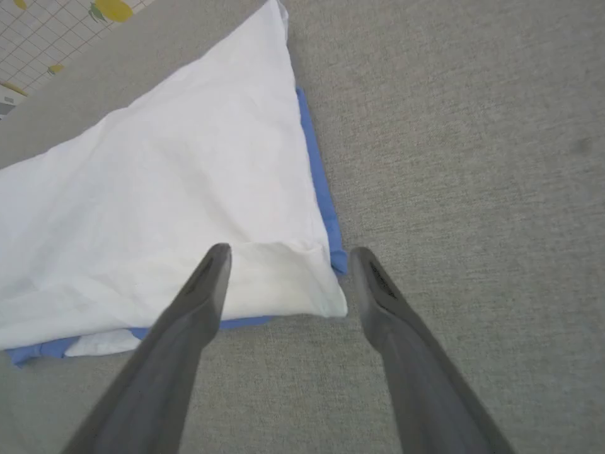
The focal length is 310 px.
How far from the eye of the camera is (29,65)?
36.80 inches

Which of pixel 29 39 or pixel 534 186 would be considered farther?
pixel 29 39

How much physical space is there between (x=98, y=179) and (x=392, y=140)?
189 millimetres

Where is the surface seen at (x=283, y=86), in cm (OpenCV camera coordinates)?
(-1.0, -7.5, 16.4)

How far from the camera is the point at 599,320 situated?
0.377ft

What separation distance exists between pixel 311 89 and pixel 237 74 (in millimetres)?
44

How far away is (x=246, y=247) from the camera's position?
0.144m

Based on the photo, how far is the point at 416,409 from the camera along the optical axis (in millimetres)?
65

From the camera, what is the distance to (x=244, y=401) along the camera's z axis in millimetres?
163

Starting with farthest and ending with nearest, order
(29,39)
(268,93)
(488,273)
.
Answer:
(29,39) → (268,93) → (488,273)

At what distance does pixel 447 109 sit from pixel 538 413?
5.17 inches

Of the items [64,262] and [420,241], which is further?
[64,262]

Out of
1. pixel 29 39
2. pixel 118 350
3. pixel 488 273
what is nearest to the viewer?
pixel 488 273

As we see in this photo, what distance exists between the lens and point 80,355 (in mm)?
222

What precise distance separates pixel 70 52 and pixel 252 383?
120.4 centimetres

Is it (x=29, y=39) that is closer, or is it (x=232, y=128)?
(x=232, y=128)

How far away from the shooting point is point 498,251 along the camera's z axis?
13.2 cm

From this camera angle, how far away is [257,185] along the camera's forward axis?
0.504 ft

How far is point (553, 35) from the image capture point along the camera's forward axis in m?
0.143

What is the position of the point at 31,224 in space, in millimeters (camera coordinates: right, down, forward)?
(-229, -2, 241)

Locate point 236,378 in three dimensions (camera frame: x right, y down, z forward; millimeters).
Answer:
(-36, 83, 167)

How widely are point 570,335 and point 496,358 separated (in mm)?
26

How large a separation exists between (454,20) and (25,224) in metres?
0.348
